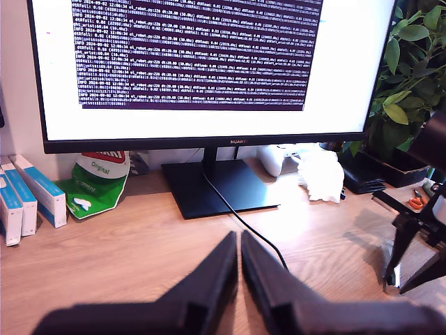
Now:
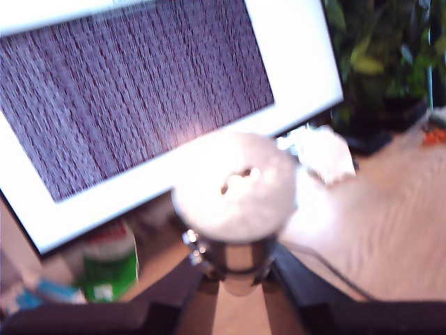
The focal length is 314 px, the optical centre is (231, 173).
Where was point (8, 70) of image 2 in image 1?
out of view
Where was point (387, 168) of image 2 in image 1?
[368, 210]
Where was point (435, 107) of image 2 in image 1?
[432, 180]
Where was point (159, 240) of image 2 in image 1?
[147, 181]
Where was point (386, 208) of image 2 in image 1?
[351, 242]
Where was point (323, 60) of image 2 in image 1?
[359, 92]
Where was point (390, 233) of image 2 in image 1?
[344, 263]
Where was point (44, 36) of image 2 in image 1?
out of view
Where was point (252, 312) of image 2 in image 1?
hidden
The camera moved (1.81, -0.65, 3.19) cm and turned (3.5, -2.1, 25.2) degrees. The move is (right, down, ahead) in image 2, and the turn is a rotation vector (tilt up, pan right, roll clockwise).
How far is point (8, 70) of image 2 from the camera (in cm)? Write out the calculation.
In image 1: out of view, so can't triangulate
Depth ≈ 32.4 cm
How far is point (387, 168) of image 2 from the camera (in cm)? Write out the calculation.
In image 1: (368, 210)
Lens distortion: small
Without the rotation = (368, 210) rotated by (-3.5, 2.1, -25.2) degrees = (389, 164)
Disparity in y = 164 − 168 = -4 px, too small to triangulate
Depth ≈ 54.4 cm
